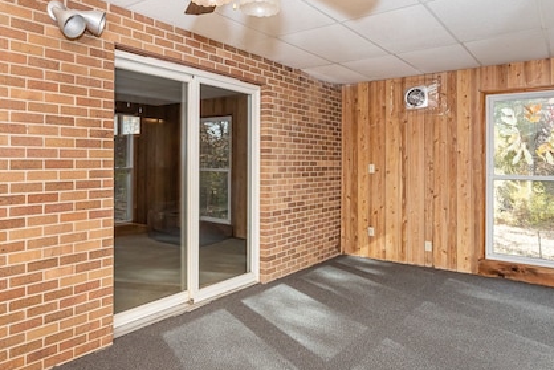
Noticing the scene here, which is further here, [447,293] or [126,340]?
[447,293]

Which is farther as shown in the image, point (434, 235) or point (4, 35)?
point (434, 235)

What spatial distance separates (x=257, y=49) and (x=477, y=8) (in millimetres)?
1847

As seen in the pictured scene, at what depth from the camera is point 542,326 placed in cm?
345

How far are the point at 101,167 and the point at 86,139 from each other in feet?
0.71

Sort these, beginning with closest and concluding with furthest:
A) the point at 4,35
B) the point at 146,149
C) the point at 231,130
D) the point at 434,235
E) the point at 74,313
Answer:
the point at 4,35, the point at 74,313, the point at 146,149, the point at 231,130, the point at 434,235

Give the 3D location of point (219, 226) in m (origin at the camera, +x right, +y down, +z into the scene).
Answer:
(-0.60, 0.41, 4.02)

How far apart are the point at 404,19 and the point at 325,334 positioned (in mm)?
2436

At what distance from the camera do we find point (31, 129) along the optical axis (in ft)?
7.13

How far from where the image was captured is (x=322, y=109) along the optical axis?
5142 millimetres

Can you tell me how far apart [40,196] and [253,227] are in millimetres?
2395

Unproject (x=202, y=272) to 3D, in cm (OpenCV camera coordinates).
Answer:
(-74, 83, 383)

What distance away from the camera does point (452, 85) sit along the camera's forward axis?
4861 millimetres

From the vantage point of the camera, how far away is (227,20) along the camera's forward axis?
294cm

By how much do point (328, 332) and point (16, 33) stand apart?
9.57 ft

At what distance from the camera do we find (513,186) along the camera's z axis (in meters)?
4.76

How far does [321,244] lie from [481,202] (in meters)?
1.89

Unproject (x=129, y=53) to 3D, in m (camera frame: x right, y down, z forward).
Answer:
(-1.11, -0.99, 2.80)

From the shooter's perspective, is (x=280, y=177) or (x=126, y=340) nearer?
(x=126, y=340)

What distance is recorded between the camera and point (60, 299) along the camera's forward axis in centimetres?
241

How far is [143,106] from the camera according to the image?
3141mm

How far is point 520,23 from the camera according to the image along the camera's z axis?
3189mm

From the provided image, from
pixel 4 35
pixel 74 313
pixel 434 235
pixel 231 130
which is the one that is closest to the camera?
pixel 4 35
